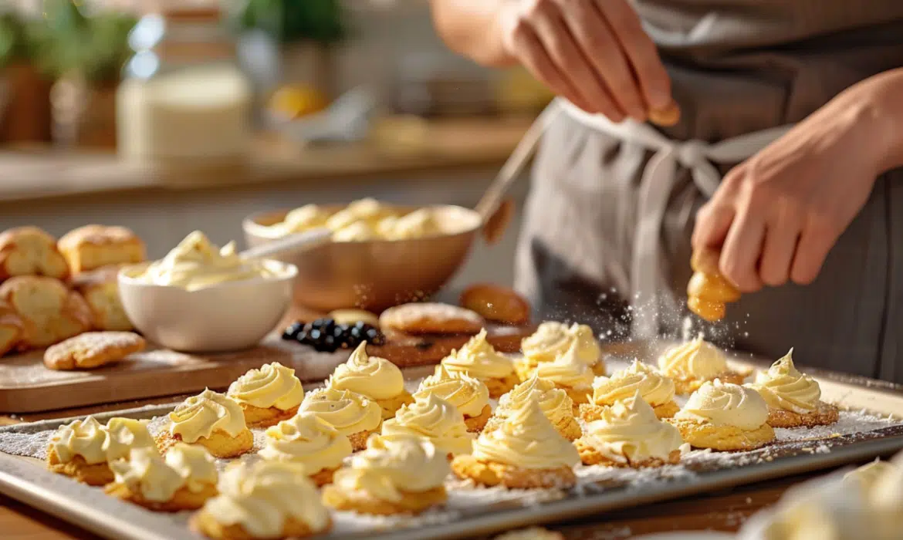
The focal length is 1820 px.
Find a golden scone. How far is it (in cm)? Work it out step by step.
Position in the image: (391, 478)
Edge pixels: (323, 493), (448, 465)
Apparent size = √((448 - 323)² + (493 - 465)²) = 128 px
Physical size ≈ 7.6 cm
Depth = focal length · physical size / apparent size = 1820 · 7.6 / 128 = 108.1 cm
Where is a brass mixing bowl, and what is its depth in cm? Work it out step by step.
Position in the image: (373, 263)
Edge pixels: (251, 247), (468, 252)
Apparent size = √((468 - 251)² + (252 - 247)²) = 217 px
Physical size ≈ 18.8 cm
Depth = focal length · physical size / apparent size = 1820 · 18.8 / 217 = 157.7 cm
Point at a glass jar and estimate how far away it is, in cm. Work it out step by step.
Position in the image: (184, 93)
Edge pixels: (176, 8), (191, 165)
Apparent size = √((191 - 176)² + (165 - 8)²) = 158 px
Physical size ≈ 20.2 cm
Depth = focal length · physical size / apparent size = 1820 · 20.2 / 158 = 232.7 cm
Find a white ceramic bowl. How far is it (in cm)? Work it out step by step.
Position in the image: (207, 308)
Edge pixels: (126, 312), (288, 305)
Apparent size = √((288 - 126)² + (312 - 305)²) = 162 px
Physical size ≈ 12.6 cm
Depth = focal length · physical size / apparent size = 1820 · 12.6 / 162 = 141.6 cm
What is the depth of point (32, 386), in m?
1.32
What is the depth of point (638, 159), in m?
1.60
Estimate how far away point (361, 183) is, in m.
2.51
